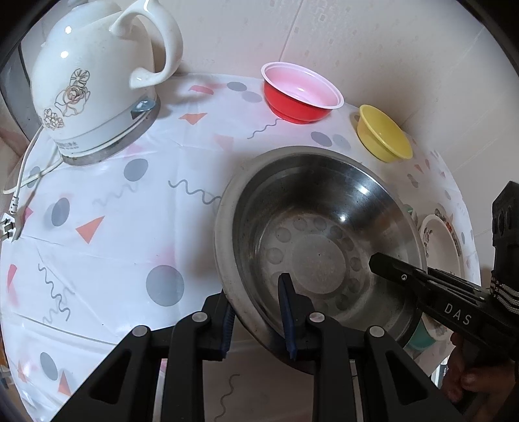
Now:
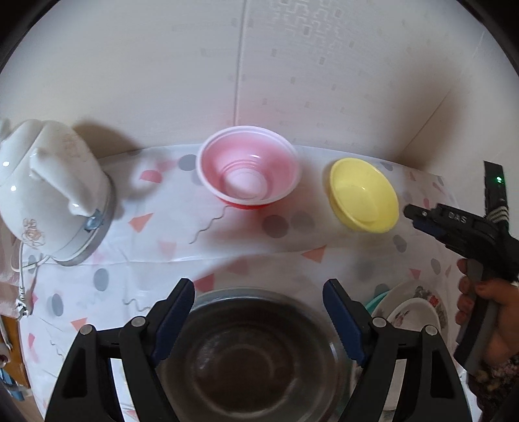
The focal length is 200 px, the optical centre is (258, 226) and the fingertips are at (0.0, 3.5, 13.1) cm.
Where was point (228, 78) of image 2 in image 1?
[284, 28]
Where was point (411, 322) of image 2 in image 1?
[434, 247]
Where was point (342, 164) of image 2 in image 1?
[366, 107]
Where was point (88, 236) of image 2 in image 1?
[129, 124]
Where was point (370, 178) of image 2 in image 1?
[387, 125]
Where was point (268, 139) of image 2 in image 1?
[313, 78]
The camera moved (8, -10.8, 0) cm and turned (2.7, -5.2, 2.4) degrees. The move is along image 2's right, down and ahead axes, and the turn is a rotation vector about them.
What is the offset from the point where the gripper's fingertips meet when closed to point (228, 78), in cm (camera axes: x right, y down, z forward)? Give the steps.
Same point in image 1: (284, 28)
Lens distortion: too large to triangulate
Estimated depth: about 19.0 cm
Right of the camera: about -3.6 cm
Down from the camera: about -17.8 cm
From the fingertips = (right, down, depth) - fingertips = (-3.6, -17.8, 19.0) - (0.0, 3.5, 13.1) = (-3.6, -21.3, 5.9) cm
Between the fingers? no
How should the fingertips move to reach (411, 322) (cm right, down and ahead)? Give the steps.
Same point in image 1: (434, 247)
Lens distortion: too large to triangulate
Estimated depth: about 18.8 cm
Right of the camera: about 21.1 cm
Down from the camera: about 13.3 cm
From the fingertips = (right, down, depth) - fingertips = (21.1, 13.3, 18.8) - (0.0, 3.5, 13.1) = (21.1, 9.8, 5.7) cm
Between the fingers? no
